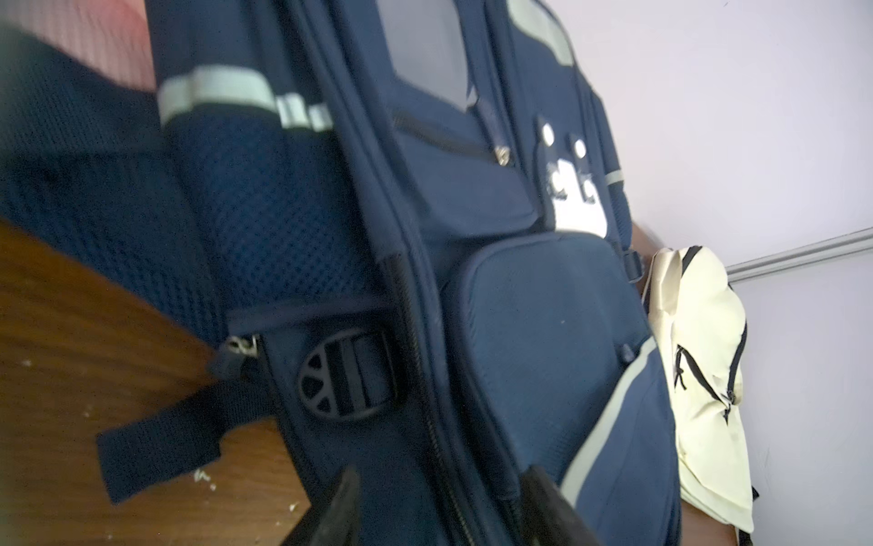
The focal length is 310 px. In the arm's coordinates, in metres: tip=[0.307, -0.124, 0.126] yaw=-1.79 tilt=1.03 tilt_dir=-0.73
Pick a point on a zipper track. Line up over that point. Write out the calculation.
Zipper track: pixel (432, 135)
Spot straight below the gripper: (435, 453)
Error right in the picture ≈ 0.000 m
Error up in the picture ≈ 0.121 m
Picture right, in the arm's axes = (cos(yaw), sin(yaw)) = (cos(-1.79), sin(-1.79)) = (-0.217, -0.976)
Picture up, in the arm's axes = (-sin(yaw), cos(yaw)) = (0.976, -0.217)
Move = error right × picture right + error up × picture up = 0.000 × (-0.217, -0.976) + 0.121 × (0.976, -0.217) = (0.118, -0.026) m
Target = tip + move = (0.307, -0.124) + (0.118, -0.026) = (0.425, -0.150) m
Distance to move = √(0.118² + (-0.026)²) = 0.121 m
Lined up before the move (within 0.02 m)? 0.121 ≥ 0.02, so no
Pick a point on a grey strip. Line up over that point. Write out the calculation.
Grey strip: pixel (598, 431)
Spot straight below the gripper: (435, 453)
Error right in the picture ≈ 0.106 m
Error up in the picture ≈ 0.002 m
Picture right, in the arm's axes = (cos(yaw), sin(yaw)) = (cos(-1.79), sin(-1.79)) = (-0.217, -0.976)
Picture up, in the arm's axes = (-sin(yaw), cos(yaw)) = (0.976, -0.217)
Move = error right × picture right + error up × picture up = 0.106 × (-0.217, -0.976) + 0.002 × (0.976, -0.217) = (-0.021, -0.104) m
Target = tip + move = (0.307, -0.124) + (-0.021, -0.104) = (0.286, -0.228) m
Distance to move = √((-0.021)² + (-0.104)²) = 0.106 m
Lined up before the move (within 0.02 m)? 0.106 ≥ 0.02, so no
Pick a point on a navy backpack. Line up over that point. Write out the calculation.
Navy backpack: pixel (365, 207)
Spot straight below the gripper: (435, 453)
Error right in the picture ≈ -0.029 m
Error up in the picture ≈ 0.074 m
Picture right, in the arm's axes = (cos(yaw), sin(yaw)) = (cos(-1.79), sin(-1.79)) = (-0.217, -0.976)
Picture up, in the arm's axes = (-sin(yaw), cos(yaw)) = (0.976, -0.217)
Move = error right × picture right + error up × picture up = -0.029 × (-0.217, -0.976) + 0.074 × (0.976, -0.217) = (0.079, 0.012) m
Target = tip + move = (0.307, -0.124) + (0.079, 0.012) = (0.386, -0.112) m
Distance to move = √(0.079² + 0.012²) = 0.080 m
Lined up before the move (within 0.02 m)? 0.080 ≥ 0.02, so no
